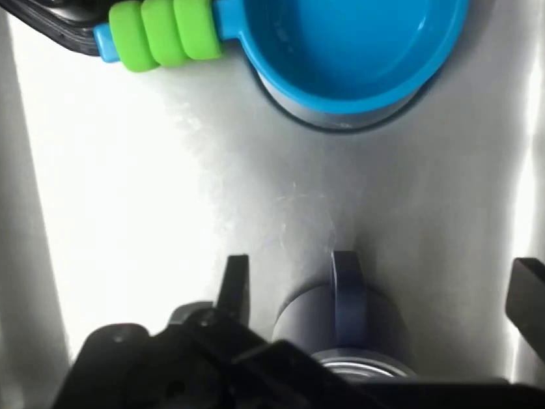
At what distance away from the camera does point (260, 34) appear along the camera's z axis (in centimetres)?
24.7

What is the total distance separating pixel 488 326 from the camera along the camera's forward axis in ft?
0.999

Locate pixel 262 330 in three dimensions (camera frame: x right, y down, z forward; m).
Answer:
(-0.006, 0.085, 0.319)

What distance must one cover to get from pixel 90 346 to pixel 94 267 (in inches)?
9.06

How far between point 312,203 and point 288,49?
0.302ft

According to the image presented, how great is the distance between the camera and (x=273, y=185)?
11.65 inches

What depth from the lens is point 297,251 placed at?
30.4 cm

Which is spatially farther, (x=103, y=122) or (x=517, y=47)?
(x=103, y=122)

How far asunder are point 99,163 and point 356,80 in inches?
6.47

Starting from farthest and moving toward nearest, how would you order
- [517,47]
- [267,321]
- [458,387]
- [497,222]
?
[267,321] > [497,222] > [517,47] > [458,387]

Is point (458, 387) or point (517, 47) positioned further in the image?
point (517, 47)

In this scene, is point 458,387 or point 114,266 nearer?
point 458,387

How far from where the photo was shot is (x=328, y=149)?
0.288 m

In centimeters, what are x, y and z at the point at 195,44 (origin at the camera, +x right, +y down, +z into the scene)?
(-3.9, -8.0, 24.3)

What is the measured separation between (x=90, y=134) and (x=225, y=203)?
9.1 cm

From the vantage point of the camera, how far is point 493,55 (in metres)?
0.267

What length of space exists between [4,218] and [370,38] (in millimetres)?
252

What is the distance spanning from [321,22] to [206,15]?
0.231 ft

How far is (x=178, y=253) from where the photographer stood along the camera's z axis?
0.312 m

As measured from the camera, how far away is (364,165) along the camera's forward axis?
11.34 inches

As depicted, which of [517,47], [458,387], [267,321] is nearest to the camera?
[458,387]

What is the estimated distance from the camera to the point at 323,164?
29.0 centimetres

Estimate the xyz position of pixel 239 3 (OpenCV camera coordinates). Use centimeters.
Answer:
(-1.6, -9.8, 23.6)
